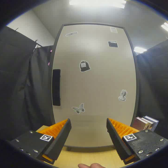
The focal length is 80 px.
Please report how much more distance separates the camera from the point at [35, 48] than from the point at [60, 65].
72.6 cm.
Please report how much more distance separates the camera from the point at [140, 71] than from the tall beige cabinet door seen at [98, 81].
54.3 cm.
Please report how much more distance separates the camera from the point at [145, 60] than from the point at [90, 34].
42.9 cm.
